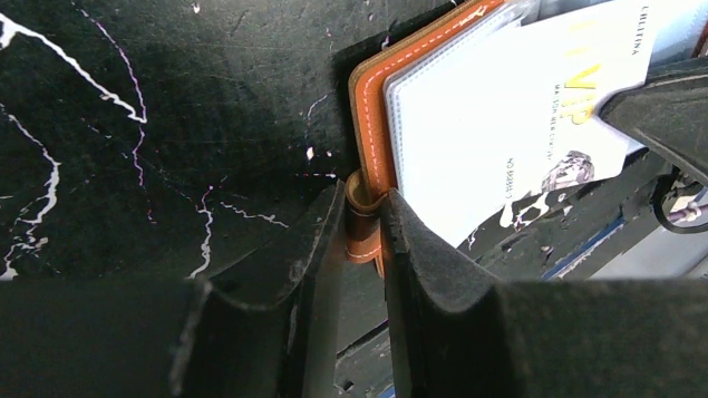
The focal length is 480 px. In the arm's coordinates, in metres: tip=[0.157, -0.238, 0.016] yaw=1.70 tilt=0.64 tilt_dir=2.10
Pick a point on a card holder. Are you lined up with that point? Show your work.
Card holder: pixel (370, 181)
Going straight down, the gripper lands at: (359, 192)
Gap right in the picture ≈ 0.002 m
Gap up in the picture ≈ 0.007 m
Picture right, in the arm's axes = (cos(yaw), sin(yaw)) = (cos(1.70), sin(1.70)) = (-0.129, 0.992)
Picture up, in the arm's axes = (-sin(yaw), cos(yaw)) = (-0.992, -0.129)
Move = gap right * picture right + gap up * picture up = 0.002 * (-0.129, 0.992) + 0.007 * (-0.992, -0.129) = (-0.007, 0.001) m
Target = tip + move = (0.157, -0.238) + (-0.007, 0.001) = (0.150, -0.237) m
Length of the move = sqrt((-0.007)^2 + 0.001^2) = 0.007 m
Lined up (within 0.02 m)? 0.007 < 0.02, so yes
